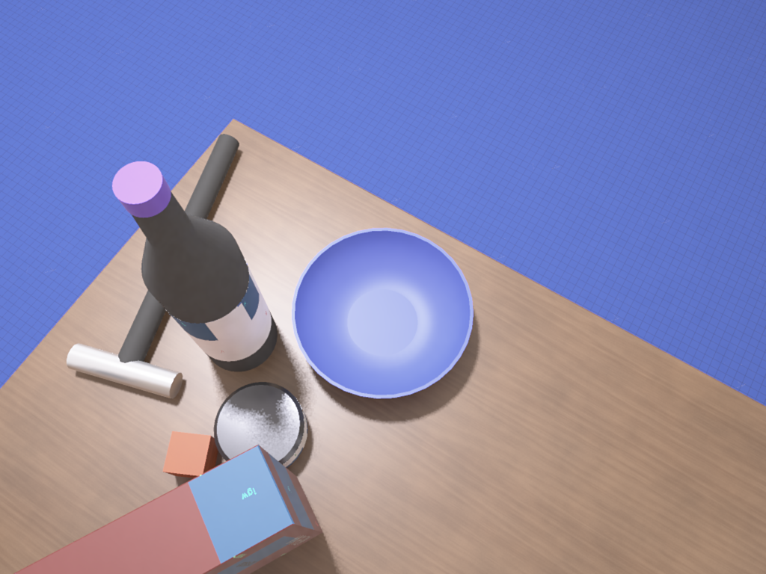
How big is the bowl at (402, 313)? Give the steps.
True size ≈ 17.9 cm
Opposite edges: (292, 313), (473, 313)
Size in the image = 473 - 292 = 181 px
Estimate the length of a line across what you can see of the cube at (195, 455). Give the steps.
True size ≈ 4.6 cm
Opposite edges: (167, 452), (216, 458)
Size in the image = √((216 - 167)² + (458 - 452)²) = 49 px
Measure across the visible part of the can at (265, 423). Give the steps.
True size ≈ 8.6 cm
Opposite edges: (215, 417), (307, 428)
Size in the image = √((307 - 215)² + (428 - 417)²) = 93 px
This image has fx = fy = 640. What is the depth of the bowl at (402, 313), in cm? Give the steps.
Distance from the camera = focal length · true size / size in the image = 640 · 17.9 / 181 = 63.3 cm
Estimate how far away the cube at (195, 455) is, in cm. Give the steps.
Distance from the camera = focal length · true size / size in the image = 640 · 4.6 / 49 = 60.1 cm
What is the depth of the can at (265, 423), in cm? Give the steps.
Distance from the camera = focal length · true size / size in the image = 640 · 8.6 / 93 = 59.2 cm
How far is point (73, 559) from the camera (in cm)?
39.6
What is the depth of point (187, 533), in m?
0.401
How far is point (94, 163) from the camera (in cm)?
182.3
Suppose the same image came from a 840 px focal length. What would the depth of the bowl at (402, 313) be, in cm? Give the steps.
Distance from the camera = focal length · true size / size in the image = 840 · 17.9 / 181 = 83.1 cm
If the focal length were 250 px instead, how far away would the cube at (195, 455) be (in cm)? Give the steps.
Distance from the camera = focal length · true size / size in the image = 250 · 4.6 / 49 = 23.5 cm
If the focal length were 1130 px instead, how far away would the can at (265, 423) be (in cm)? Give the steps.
Distance from the camera = focal length · true size / size in the image = 1130 · 8.6 / 93 = 104.5 cm
